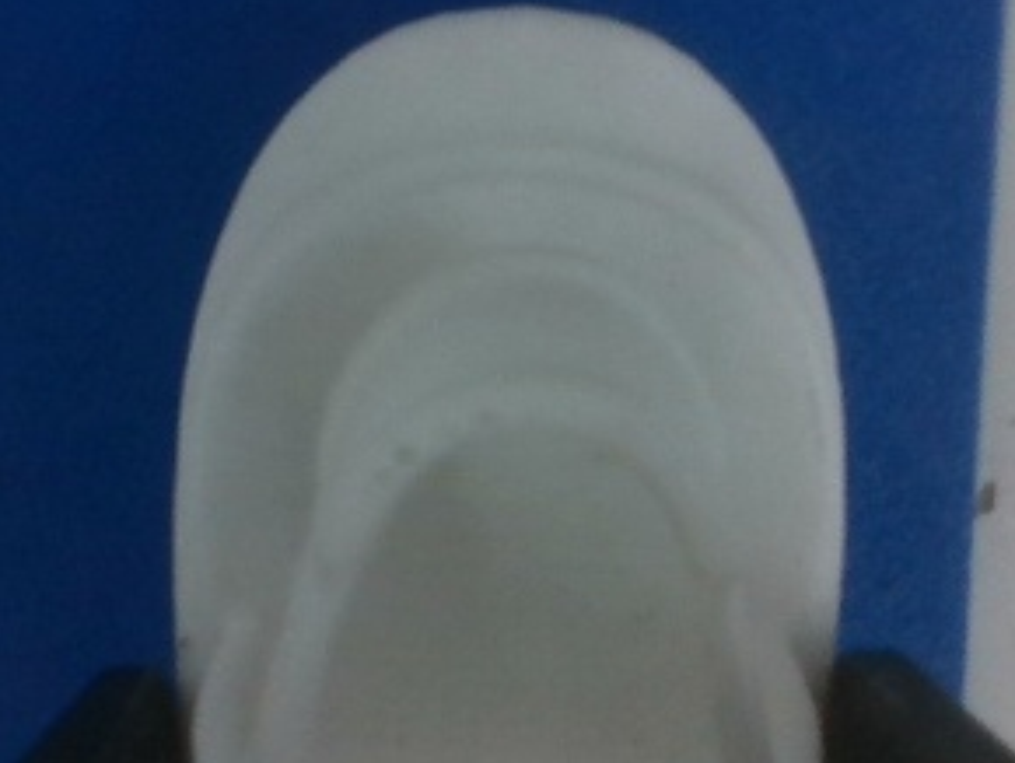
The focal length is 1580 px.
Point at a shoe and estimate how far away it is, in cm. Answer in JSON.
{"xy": [516, 428], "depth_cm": 11.9}
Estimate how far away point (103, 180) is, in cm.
12.6
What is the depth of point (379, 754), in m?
0.12
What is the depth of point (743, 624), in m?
0.12
